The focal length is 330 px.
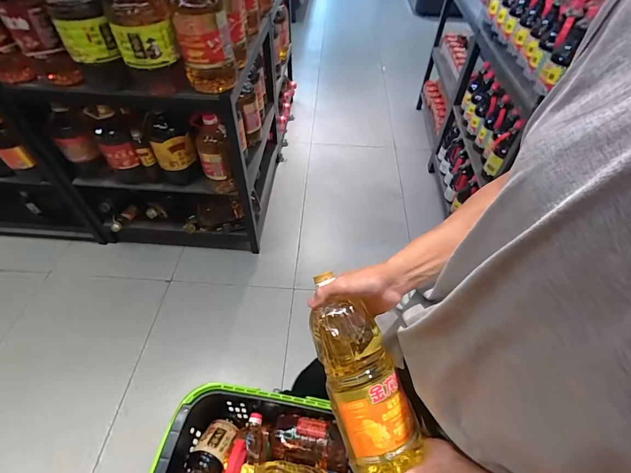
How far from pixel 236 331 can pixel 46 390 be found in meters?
0.744

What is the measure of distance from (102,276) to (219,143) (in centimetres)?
88.7

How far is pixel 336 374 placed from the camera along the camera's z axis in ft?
1.506

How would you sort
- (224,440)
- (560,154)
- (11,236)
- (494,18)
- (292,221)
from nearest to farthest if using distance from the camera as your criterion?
(560,154)
(224,440)
(494,18)
(11,236)
(292,221)

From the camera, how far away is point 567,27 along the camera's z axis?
987mm

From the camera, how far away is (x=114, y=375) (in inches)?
55.37

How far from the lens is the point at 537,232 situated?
232mm

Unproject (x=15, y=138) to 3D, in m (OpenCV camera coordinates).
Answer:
(-1.109, -0.362, 1.206)

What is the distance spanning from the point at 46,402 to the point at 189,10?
1474mm

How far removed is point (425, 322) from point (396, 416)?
0.152 m

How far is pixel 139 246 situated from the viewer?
1.661m

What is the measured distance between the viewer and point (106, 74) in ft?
3.259

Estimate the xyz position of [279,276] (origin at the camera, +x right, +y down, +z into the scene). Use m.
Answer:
(-0.177, 0.195, 1.605)

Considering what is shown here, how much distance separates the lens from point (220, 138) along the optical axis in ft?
4.077

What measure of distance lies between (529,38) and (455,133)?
0.712 meters

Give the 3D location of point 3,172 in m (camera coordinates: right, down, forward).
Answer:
(-1.277, -0.263, 1.335)

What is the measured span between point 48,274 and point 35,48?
42.31 inches

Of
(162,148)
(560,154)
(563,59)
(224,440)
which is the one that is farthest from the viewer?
(162,148)

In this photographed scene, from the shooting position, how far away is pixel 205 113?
3.718ft

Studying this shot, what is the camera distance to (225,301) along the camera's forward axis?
1515 millimetres

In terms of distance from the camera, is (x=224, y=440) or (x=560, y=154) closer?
(x=560, y=154)

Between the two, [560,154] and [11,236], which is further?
[11,236]

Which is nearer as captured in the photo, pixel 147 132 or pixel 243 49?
pixel 243 49
